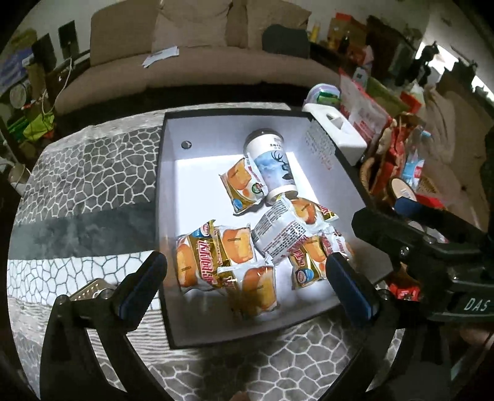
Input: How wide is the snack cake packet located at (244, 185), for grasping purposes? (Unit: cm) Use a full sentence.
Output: The snack cake packet located at (244, 185) has a width of 6.0cm.
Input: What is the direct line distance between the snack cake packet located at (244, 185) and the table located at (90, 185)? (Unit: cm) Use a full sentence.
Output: The distance separating the snack cake packet located at (244, 185) and the table located at (90, 185) is roughly 33.3cm.
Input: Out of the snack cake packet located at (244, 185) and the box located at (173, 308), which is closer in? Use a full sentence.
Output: Of the snack cake packet located at (244, 185) and the box located at (173, 308), the camera is closer to the box.
